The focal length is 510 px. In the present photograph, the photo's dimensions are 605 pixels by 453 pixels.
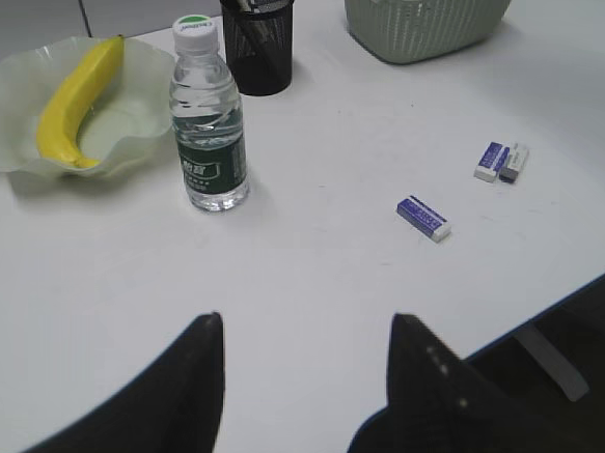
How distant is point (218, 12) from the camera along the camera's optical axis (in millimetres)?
717

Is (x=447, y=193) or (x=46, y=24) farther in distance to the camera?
(x=46, y=24)

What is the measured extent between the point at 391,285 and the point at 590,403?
3.129 ft

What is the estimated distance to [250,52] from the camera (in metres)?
0.554

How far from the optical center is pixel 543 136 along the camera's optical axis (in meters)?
0.559

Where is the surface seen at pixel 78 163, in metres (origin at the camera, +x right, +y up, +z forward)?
(-0.210, 0.059, 0.476)

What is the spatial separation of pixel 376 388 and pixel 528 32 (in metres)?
0.563

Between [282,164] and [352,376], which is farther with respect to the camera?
[282,164]

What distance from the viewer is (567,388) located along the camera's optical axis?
1.138 m

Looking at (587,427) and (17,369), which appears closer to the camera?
(17,369)

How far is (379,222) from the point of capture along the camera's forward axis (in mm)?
473

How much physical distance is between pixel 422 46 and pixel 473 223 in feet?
0.852

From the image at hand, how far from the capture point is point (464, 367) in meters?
0.094

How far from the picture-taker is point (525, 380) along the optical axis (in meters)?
1.163

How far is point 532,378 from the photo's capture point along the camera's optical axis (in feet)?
3.831

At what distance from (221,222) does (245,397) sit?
0.166m

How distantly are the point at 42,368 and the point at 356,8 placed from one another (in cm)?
52.8

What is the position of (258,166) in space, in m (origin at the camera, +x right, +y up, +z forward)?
(-0.044, 0.061, 0.517)

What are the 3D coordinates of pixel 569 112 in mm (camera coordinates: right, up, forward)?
(303, 130, 587)

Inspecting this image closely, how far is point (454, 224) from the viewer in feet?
1.555

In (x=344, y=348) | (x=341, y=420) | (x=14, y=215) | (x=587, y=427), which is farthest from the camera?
(x=587, y=427)

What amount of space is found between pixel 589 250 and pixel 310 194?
0.829 ft

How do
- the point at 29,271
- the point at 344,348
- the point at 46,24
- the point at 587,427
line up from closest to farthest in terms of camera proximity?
the point at 344,348 < the point at 29,271 < the point at 46,24 < the point at 587,427
